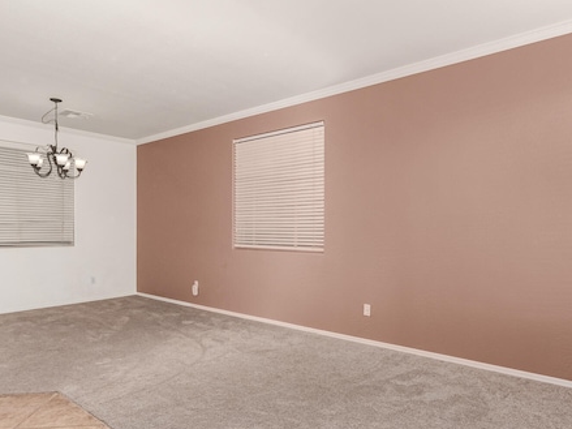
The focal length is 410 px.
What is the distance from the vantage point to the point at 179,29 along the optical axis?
3230 mm

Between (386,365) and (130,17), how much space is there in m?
3.41

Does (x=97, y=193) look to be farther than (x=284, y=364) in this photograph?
Yes

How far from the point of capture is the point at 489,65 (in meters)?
3.51

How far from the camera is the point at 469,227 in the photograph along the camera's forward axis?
3547 millimetres

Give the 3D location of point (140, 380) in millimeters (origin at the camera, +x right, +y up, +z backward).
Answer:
(-1138, -1295, -3145)

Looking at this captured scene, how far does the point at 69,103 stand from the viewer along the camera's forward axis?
5.11 m

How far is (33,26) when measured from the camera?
3.17 metres

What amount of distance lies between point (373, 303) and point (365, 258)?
0.46m

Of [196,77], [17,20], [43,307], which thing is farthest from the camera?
[43,307]

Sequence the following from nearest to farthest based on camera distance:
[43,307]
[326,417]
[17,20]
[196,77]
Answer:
[326,417] < [17,20] < [196,77] < [43,307]

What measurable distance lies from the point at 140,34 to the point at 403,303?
3286mm

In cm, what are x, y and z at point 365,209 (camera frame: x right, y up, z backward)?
(83, 5, -424)

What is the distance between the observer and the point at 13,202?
5.82m

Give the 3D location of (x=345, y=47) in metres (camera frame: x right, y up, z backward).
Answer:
(0.51, 1.42, -3.56)

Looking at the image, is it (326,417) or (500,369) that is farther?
(500,369)

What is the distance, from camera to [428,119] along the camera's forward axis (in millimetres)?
3840

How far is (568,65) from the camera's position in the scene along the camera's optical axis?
10.3 feet

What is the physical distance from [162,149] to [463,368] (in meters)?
5.35

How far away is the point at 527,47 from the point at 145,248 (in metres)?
5.95

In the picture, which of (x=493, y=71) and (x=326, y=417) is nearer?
(x=326, y=417)

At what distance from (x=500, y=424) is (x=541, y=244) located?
1.47m

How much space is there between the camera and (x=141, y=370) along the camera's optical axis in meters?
3.35
